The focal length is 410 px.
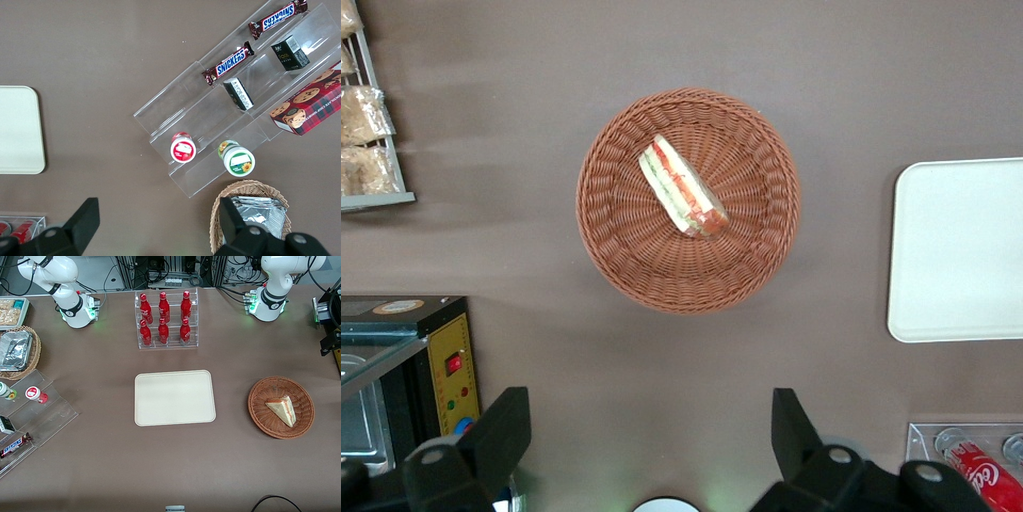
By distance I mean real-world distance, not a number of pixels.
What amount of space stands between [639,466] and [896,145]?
63.6cm

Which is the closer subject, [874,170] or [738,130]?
[738,130]

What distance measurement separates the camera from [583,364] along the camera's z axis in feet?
2.142

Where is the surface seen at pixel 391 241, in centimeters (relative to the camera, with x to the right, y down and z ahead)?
(-44.2, -3.0, 61.8)

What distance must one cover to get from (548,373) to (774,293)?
0.379 metres

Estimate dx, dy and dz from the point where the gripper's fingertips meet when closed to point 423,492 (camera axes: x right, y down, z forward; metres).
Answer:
(-0.045, -0.002, -0.073)

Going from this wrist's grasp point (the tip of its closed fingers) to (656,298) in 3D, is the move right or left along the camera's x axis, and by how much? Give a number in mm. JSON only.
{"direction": "left", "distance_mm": 27}

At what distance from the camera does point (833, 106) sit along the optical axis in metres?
0.558

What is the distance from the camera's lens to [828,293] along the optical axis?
615 millimetres

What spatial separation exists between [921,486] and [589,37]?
1.978 feet

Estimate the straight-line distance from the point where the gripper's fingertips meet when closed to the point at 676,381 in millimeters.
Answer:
510

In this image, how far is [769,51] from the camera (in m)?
0.546

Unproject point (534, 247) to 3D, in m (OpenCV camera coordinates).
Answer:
(-0.224, -0.022, 0.614)

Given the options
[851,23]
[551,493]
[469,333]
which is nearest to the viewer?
[851,23]

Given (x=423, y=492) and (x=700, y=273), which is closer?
(x=423, y=492)

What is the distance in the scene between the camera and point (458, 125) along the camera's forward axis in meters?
0.579

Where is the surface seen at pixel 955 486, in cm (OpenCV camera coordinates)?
(6.0, 5.0, 9.1)

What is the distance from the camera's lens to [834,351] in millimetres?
635

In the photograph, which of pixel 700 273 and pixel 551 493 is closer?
pixel 700 273

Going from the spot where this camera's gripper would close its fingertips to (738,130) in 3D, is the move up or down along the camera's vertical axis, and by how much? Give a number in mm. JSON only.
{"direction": "up", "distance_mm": 224}

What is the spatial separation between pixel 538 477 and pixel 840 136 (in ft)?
2.376

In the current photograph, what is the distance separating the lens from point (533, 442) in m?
0.686

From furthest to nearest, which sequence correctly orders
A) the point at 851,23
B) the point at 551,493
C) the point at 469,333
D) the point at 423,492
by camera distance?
1. the point at 551,493
2. the point at 469,333
3. the point at 851,23
4. the point at 423,492

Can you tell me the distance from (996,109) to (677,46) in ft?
1.428

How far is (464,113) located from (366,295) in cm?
32.4

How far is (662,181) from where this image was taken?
50.5 cm

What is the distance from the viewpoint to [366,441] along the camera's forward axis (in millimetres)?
541
